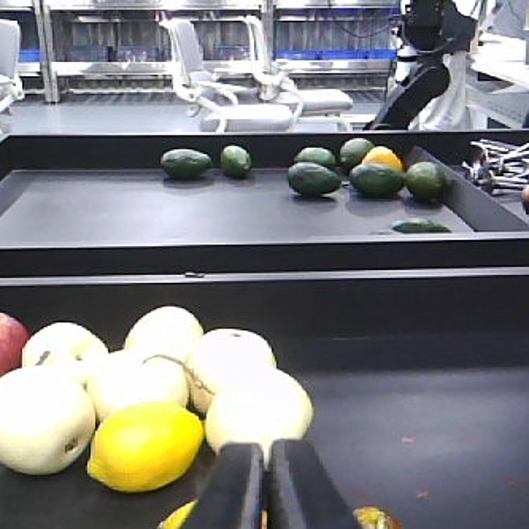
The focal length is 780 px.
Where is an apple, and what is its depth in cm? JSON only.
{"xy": [35, 417], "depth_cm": 59.0}
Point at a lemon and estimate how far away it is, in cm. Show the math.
Position in the image: (145, 447)
Endpoints: (92, 447), (199, 447)
Apparent span = 199 - 92 = 107 px
Real span ≈ 8.0 cm
Depth = focal length * real span / apparent span = 780 * 8.0 / 107 = 58.3 cm
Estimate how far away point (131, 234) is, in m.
1.19
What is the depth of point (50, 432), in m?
0.59
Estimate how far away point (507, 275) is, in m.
0.84
